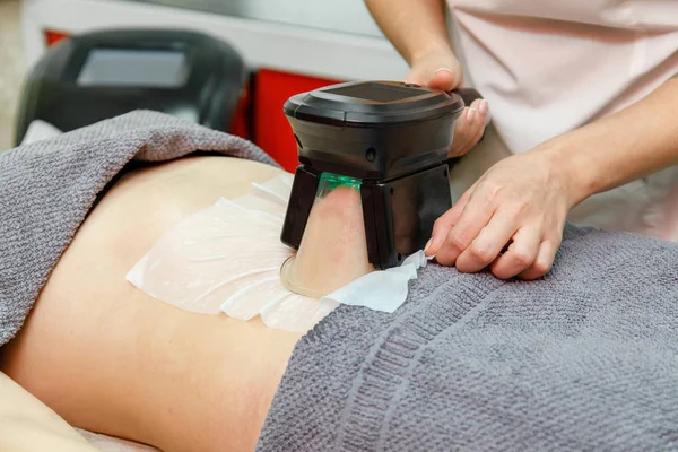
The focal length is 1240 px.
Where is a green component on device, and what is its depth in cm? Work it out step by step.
Location: (336, 183)
Endpoints: (318, 185), (362, 181)
Span in pixels = sqrt((362 - 318)**2 + (185 - 181)**2) = 44 px
Physical span ~ 4.2 cm
Distance = focal length * physical span / span in pixels = 1240 * 4.2 / 44 = 118.4 cm
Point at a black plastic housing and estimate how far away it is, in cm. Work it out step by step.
Location: (110, 102)
Endpoints: (24, 90), (248, 75)
Span in pixels = sqrt((248 - 24)**2 + (90 - 75)**2) = 225 px
Physical span ~ 36.5 cm
Distance = focal length * physical span / span in pixels = 1240 * 36.5 / 225 = 201.2 cm
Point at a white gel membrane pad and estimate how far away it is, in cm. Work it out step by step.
Location: (251, 267)
Endpoints: (147, 253), (407, 287)
Span in pixels = sqrt((407 - 147)**2 + (287 - 253)**2) = 262 px
Physical span ~ 25.8 cm
Distance = focal length * physical span / span in pixels = 1240 * 25.8 / 262 = 122.1 cm
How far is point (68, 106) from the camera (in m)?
2.000
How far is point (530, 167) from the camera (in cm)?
121.3
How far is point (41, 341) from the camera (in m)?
1.239
